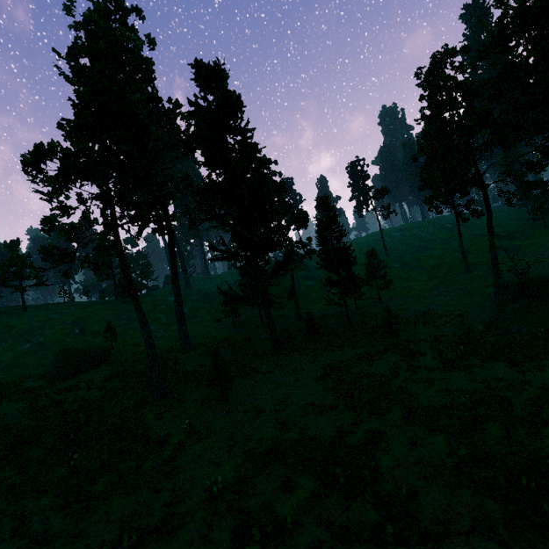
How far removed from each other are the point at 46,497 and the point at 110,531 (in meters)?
4.18

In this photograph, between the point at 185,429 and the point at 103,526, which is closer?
the point at 103,526

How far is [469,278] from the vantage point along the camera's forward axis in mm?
43856

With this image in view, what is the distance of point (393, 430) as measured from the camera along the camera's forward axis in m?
13.7

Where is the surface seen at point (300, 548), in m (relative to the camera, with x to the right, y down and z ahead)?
(0.80, 8.49, 8.77)

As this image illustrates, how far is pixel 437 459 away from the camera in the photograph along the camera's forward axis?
11.3m

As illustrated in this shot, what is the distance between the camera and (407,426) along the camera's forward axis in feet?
45.5

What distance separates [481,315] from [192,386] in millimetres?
29532

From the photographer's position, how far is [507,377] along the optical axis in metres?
16.0

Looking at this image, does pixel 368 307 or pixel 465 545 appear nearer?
pixel 465 545

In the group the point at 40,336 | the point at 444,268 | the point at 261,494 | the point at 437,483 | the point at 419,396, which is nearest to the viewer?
the point at 437,483

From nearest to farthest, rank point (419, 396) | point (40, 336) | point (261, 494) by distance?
point (261, 494) → point (419, 396) → point (40, 336)

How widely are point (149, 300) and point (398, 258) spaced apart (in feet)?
183

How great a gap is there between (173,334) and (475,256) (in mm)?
55952

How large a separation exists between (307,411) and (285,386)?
14.5 ft

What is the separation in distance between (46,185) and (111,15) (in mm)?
26041

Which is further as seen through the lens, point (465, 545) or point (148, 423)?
point (148, 423)

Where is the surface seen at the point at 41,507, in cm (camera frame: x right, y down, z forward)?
(-979, 977, 1181)

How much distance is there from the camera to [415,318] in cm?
3271

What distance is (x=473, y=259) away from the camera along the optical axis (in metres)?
52.1

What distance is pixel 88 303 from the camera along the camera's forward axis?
58.8 meters

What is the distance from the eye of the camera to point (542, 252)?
4673 cm

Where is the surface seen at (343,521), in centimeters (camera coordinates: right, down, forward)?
(228, 828, 950)
